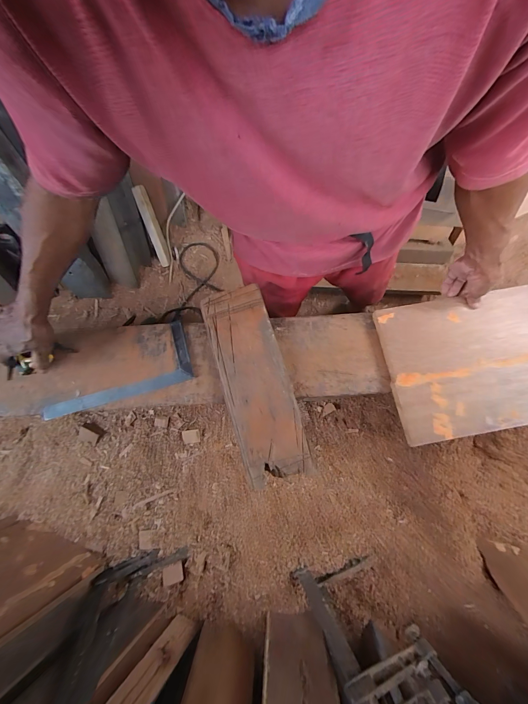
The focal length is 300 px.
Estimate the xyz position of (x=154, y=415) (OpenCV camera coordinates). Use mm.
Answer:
(-303, 176, 817)

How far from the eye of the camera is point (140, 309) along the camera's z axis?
4.432 ft

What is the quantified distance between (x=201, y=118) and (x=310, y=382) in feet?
1.563

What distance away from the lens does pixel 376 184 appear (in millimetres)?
299

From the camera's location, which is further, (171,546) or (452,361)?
(171,546)

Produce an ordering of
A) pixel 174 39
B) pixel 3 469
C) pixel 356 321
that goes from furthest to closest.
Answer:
1. pixel 3 469
2. pixel 356 321
3. pixel 174 39

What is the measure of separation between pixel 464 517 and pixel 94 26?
0.914 m

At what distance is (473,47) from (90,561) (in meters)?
1.028

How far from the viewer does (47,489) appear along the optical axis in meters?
0.810

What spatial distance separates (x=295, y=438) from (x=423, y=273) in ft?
3.561

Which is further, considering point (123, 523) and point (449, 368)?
point (123, 523)

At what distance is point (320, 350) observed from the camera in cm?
63.2

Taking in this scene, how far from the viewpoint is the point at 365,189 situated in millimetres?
312

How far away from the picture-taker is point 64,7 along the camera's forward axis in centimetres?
16.9

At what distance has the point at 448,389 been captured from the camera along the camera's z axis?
0.587 m

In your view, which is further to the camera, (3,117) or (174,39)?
(3,117)

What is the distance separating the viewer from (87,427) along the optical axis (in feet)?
2.725

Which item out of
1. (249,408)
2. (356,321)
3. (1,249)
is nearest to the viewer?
(249,408)

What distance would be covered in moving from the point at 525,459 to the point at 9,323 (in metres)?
1.152

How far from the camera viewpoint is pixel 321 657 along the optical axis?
1.821 feet

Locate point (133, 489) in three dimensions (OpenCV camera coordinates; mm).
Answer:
(-349, 366, 788)

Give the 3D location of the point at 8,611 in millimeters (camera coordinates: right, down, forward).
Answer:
(-487, 495, 565)

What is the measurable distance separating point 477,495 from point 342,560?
0.346 m
